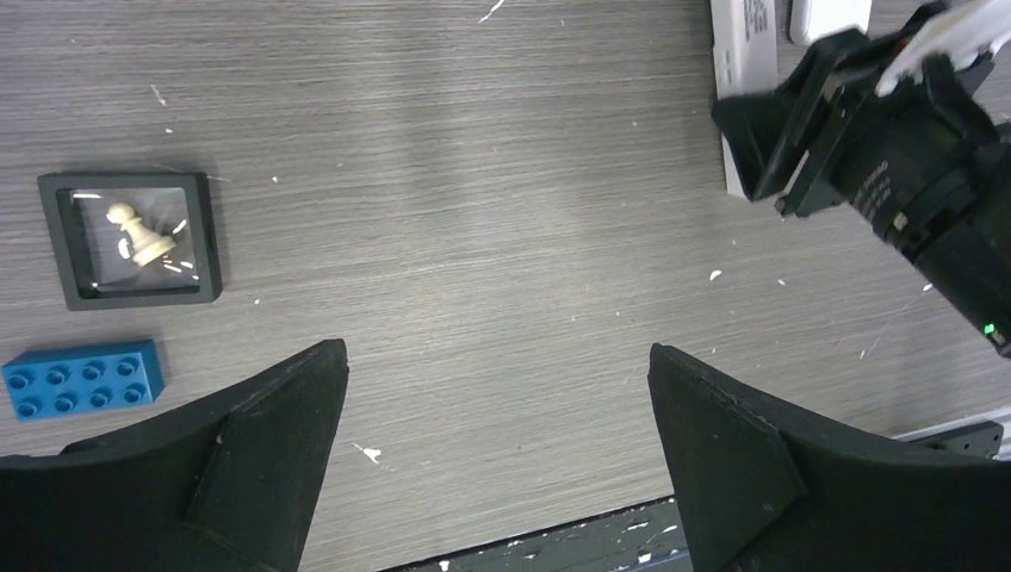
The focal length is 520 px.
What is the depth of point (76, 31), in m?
0.248
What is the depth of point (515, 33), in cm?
30.3
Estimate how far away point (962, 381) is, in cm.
50.1
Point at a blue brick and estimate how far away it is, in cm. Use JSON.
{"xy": [95, 378], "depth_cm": 27.2}
